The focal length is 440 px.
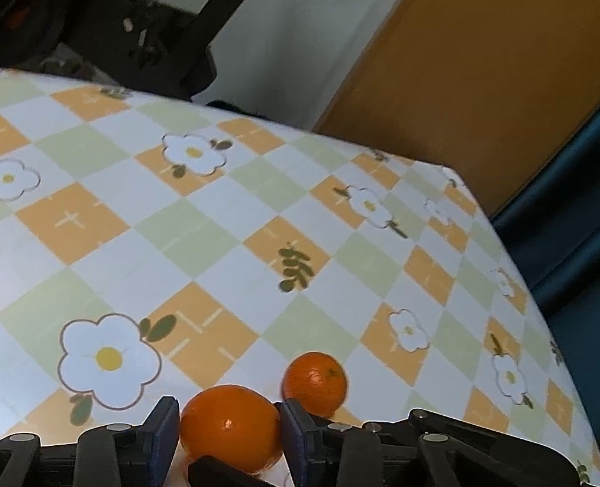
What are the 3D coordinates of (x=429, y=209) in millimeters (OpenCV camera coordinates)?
(156, -43, 515)

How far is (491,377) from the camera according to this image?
372mm

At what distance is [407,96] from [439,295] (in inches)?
12.58

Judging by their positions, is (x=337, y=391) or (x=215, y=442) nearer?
(x=215, y=442)

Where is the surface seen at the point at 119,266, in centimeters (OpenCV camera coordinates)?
(-10.9, 1.2, 25.2)

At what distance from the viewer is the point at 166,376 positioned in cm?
22.2

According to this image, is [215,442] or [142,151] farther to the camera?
[142,151]

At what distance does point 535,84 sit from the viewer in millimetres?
538

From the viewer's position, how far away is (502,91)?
21.99 inches

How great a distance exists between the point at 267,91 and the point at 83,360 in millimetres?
1146

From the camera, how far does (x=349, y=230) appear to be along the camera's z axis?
0.40 m

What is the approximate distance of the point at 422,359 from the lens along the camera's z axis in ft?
1.10

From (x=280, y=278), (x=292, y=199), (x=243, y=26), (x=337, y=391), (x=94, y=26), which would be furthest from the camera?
(x=243, y=26)

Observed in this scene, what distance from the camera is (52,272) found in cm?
22.5

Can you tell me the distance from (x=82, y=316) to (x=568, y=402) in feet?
1.67

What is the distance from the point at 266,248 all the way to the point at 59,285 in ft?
0.50

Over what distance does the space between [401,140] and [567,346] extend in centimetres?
38.1

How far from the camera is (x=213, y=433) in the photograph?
13.9 cm

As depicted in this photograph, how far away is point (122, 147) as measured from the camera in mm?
325

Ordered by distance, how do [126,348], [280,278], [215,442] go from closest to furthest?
[215,442], [126,348], [280,278]

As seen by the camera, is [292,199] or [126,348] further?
[292,199]

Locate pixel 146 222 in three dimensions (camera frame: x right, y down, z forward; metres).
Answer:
(-0.103, -0.016, 0.286)

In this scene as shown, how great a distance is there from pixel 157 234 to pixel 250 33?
40.18 inches
